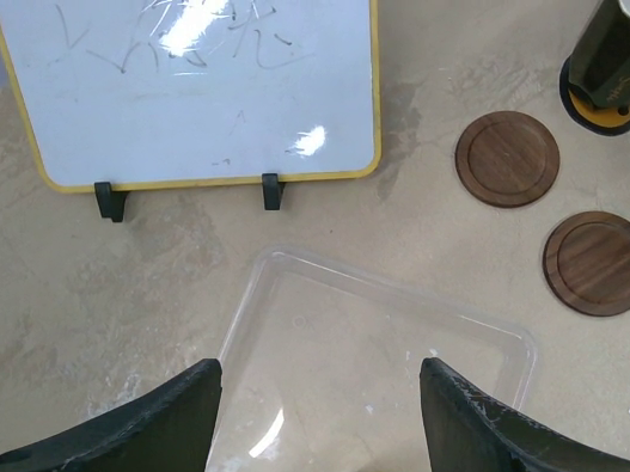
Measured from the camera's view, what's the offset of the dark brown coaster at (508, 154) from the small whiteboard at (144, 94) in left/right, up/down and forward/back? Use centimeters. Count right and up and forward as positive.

+30.8, -4.0, +3.2

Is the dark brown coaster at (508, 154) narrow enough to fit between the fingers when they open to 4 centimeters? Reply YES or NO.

NO

